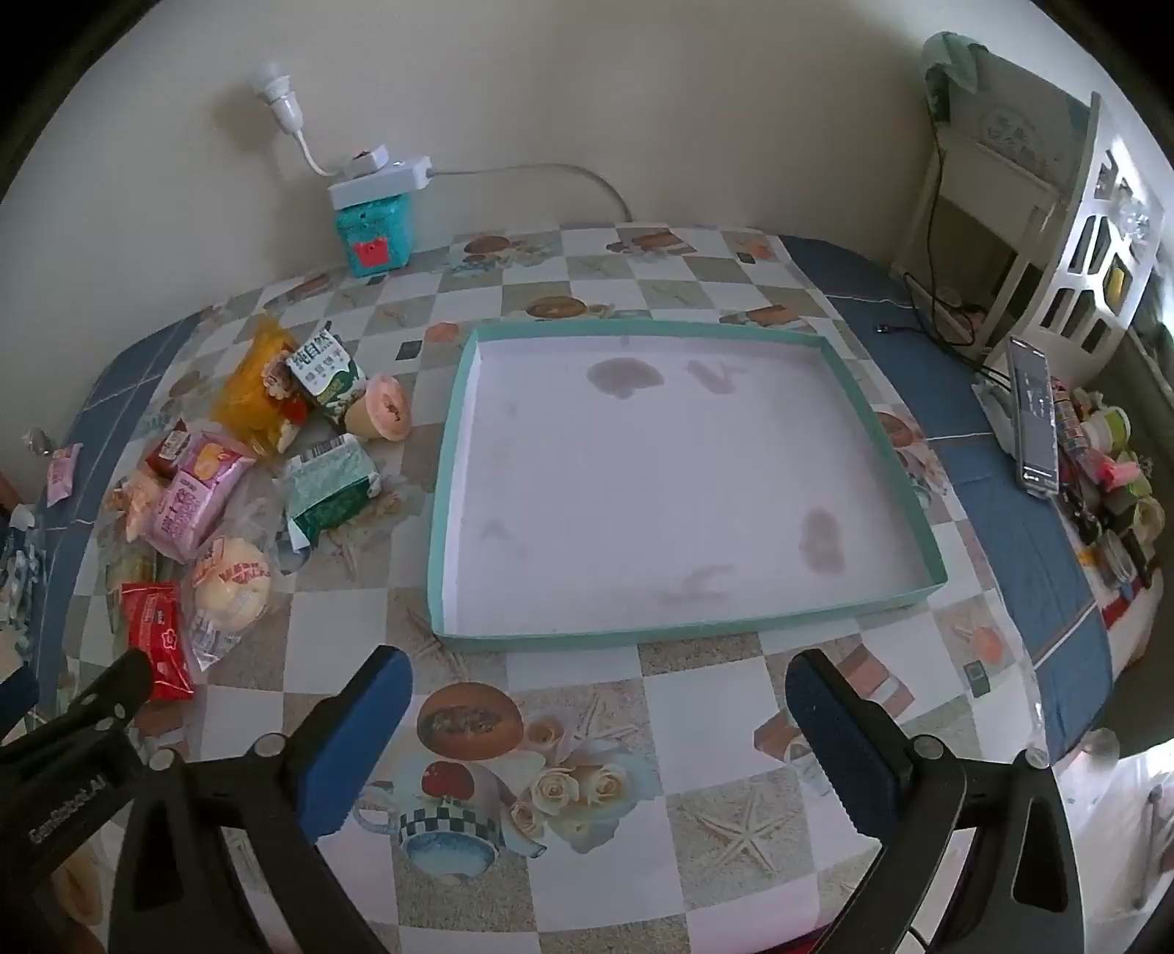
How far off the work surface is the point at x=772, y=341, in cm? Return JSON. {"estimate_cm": 1.7}
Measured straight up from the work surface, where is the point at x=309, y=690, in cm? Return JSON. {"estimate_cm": 0.0}
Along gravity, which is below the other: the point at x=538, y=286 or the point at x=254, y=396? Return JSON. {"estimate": "point at x=538, y=286"}
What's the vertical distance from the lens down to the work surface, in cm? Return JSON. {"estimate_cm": 22.2}
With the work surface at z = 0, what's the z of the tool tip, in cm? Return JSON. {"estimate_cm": 9.3}
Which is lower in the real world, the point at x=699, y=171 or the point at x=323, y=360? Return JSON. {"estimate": "point at x=323, y=360"}
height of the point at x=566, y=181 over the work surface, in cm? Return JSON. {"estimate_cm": 6.2}
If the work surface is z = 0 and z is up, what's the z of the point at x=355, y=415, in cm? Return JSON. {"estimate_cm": 2.4}
